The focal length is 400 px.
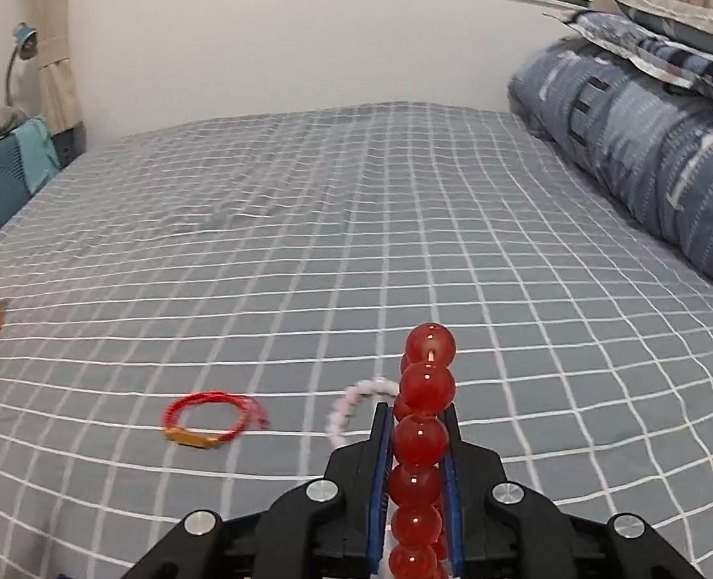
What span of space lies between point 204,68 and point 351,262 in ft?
3.104

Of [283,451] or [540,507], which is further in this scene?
[283,451]

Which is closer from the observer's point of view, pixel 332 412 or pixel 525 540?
pixel 525 540

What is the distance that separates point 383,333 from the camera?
1.137ft

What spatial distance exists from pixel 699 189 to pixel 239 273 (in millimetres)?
610

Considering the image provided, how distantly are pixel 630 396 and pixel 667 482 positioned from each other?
0.082 m

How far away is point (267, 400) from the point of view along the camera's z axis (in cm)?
28.7

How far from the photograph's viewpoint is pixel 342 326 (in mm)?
359

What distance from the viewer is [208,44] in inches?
37.36

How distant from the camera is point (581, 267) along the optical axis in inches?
16.88

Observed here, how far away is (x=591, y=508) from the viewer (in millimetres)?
185

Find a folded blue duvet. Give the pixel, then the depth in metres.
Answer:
(697,159), 0.364 metres

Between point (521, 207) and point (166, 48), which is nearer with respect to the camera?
point (521, 207)

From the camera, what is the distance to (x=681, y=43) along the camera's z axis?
0.429 metres

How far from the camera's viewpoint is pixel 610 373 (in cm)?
27.2

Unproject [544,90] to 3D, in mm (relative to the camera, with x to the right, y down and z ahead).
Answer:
(424, -488, 777)

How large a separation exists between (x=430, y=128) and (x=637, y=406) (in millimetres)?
825

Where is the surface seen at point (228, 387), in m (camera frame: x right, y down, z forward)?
(-0.104, 0.076, 0.299)
